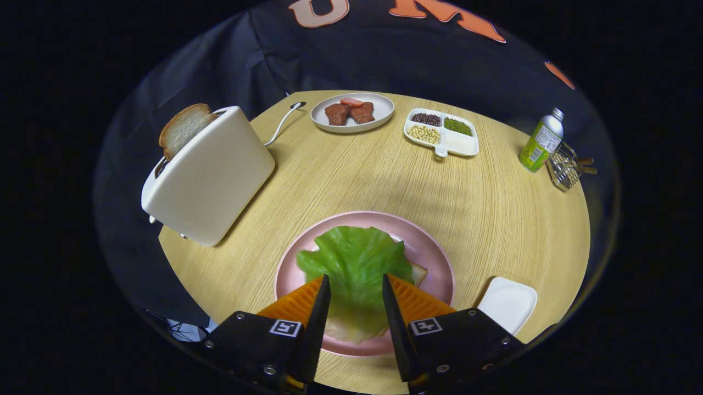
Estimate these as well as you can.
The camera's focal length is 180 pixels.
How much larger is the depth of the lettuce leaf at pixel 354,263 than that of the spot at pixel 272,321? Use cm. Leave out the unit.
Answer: 9.7
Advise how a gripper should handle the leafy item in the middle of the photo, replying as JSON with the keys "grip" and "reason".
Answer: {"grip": "pinch lightly and lift slowly", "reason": "it is thin and could tear or crumple"}
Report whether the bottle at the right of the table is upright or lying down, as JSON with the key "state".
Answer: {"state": "upright"}
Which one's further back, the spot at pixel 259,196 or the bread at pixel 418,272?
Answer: spot at pixel 259,196
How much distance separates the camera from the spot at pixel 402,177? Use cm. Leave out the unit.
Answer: 28.0
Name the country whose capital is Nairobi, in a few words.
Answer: Kenya
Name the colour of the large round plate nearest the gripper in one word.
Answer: Pink
